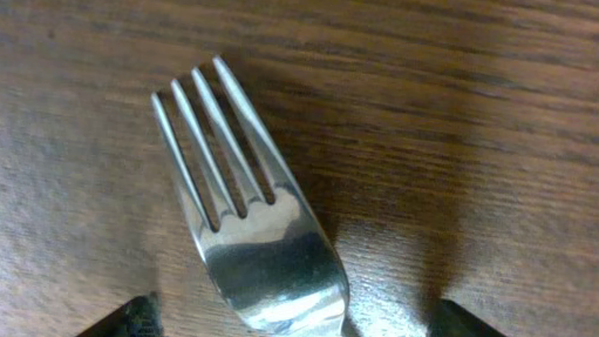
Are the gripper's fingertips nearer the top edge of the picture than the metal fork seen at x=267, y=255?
no
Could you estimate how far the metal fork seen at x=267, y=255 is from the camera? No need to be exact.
3 inches
